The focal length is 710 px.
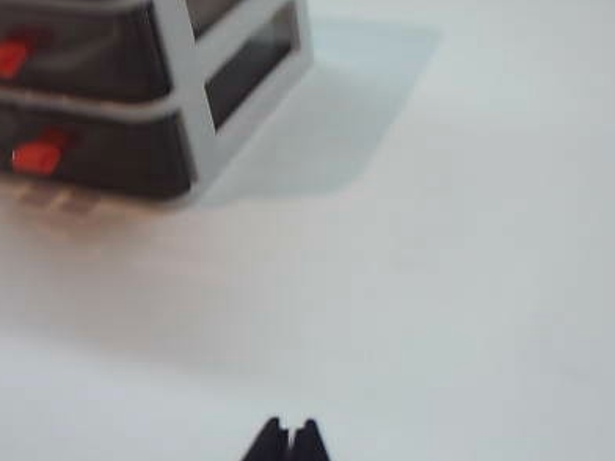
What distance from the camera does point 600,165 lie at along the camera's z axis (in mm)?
329

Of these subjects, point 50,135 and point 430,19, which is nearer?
point 50,135

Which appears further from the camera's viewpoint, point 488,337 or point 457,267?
point 457,267

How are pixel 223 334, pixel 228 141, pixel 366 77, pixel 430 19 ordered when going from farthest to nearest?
pixel 430 19 → pixel 366 77 → pixel 228 141 → pixel 223 334

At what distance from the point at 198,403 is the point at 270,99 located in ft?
0.648

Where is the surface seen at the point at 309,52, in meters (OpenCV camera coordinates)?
(0.001, -0.110, 0.436)

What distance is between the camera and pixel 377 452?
0.232m

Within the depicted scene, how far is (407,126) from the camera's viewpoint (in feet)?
1.228

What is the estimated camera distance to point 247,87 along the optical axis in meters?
0.384

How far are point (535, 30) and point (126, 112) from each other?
27.1 cm

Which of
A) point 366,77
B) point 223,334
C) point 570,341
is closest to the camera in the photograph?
point 570,341

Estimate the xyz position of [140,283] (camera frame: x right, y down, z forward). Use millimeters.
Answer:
(-69, 21, 306)

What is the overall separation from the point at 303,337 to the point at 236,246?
63 millimetres

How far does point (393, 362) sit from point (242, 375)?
0.177 ft

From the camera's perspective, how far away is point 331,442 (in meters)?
0.237

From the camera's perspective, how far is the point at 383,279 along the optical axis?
0.290m

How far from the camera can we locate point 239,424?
0.813ft

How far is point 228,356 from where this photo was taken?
270 mm

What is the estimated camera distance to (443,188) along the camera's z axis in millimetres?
330

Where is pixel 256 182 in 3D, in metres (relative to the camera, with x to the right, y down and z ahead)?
(-0.025, -0.024, 0.352)

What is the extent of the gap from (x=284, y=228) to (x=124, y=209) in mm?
81

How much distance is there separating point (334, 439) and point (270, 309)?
0.212 feet

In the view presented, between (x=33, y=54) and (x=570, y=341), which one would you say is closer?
(x=570, y=341)
